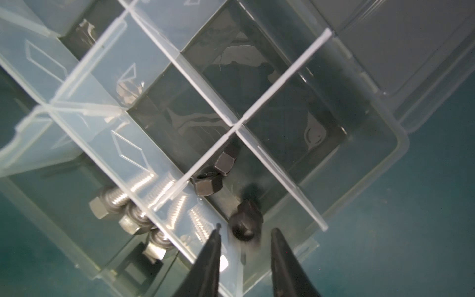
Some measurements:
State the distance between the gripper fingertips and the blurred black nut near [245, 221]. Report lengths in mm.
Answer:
About 38 mm.
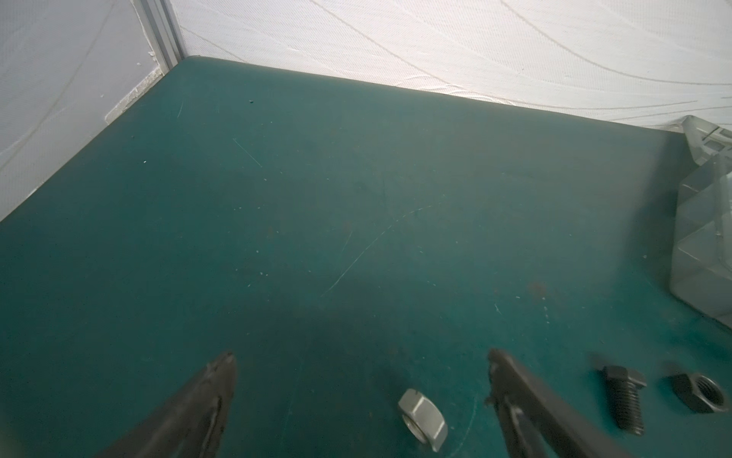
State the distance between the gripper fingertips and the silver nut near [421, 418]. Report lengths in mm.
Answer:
About 60 mm.
